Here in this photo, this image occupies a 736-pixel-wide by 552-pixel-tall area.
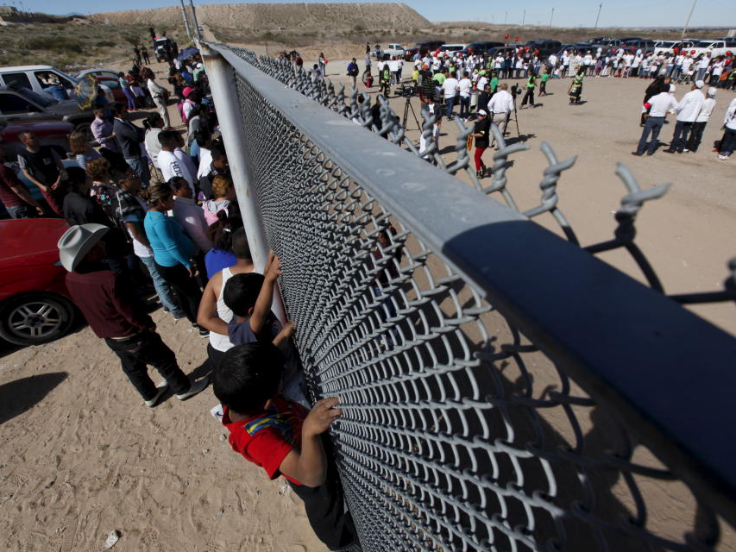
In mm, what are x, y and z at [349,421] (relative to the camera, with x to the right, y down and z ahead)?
(-93, 724, 2025)

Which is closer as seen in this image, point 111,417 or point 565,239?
point 565,239

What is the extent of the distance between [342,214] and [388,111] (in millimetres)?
434

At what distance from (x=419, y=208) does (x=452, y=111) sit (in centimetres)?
1717

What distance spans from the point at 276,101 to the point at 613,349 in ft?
5.42

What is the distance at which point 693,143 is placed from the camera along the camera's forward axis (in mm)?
10880

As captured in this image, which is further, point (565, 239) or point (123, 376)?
point (123, 376)

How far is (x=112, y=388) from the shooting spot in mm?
4312

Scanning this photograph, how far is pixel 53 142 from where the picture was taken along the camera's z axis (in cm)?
1040

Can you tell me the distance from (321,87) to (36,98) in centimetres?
1559

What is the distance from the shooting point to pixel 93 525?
3.09m

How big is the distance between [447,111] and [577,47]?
21054 mm

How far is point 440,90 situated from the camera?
654 inches

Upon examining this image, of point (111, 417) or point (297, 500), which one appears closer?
point (297, 500)

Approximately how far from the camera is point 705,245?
6725 millimetres

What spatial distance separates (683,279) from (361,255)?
6640mm

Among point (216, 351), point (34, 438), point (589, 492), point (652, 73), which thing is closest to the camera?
point (589, 492)

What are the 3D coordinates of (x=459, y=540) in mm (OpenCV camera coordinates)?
(296, 855, 1303)

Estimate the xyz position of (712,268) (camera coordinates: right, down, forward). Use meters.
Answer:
(5.32, -0.11, 6.10)

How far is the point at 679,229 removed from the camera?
7211 mm

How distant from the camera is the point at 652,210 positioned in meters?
7.84

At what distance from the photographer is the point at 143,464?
11.5 ft

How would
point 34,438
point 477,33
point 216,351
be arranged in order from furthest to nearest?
point 477,33 → point 34,438 → point 216,351
